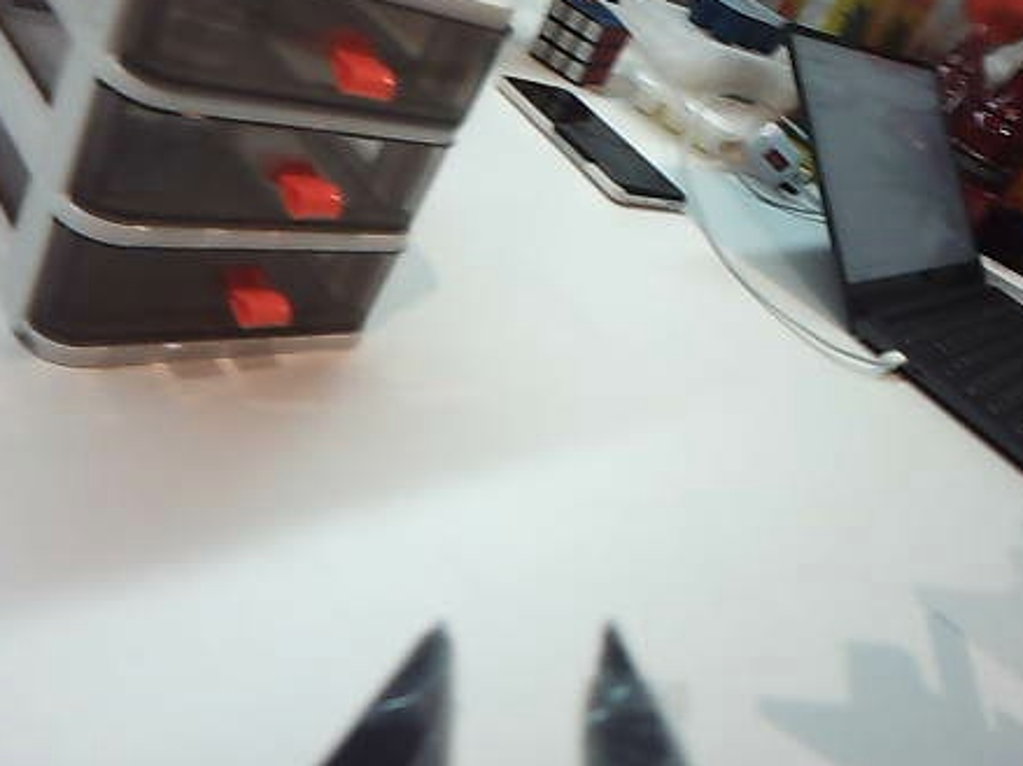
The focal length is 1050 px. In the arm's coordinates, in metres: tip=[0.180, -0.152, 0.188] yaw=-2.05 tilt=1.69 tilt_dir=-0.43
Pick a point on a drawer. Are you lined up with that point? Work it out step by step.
Drawer: at (157, 166)
Going straight down, the gripper lands: below the image
Gap right in the image ≈ -0.114 m
Gap up in the image ≈ 0.241 m
Image right, in the arm's axes = (cos(yaw), sin(yaw)) = (cos(-2.05), sin(-2.05)) = (-0.461, -0.887)
Image up, in the arm's axes = (-sin(yaw), cos(yaw)) = (0.887, -0.461)
Move = gap right × image right + gap up × image up = -0.114 × (-0.461, -0.887) + 0.241 × (0.887, -0.461) = (0.266, -0.010) m
New position = tip + move = (0.180, -0.152) + (0.266, -0.010) = (0.446, -0.162) m
Distance to move = √(0.266² + (-0.010)²) = 0.266 m
Lined up (within 0.02 m)? 0.266 ≥ 0.02, so no
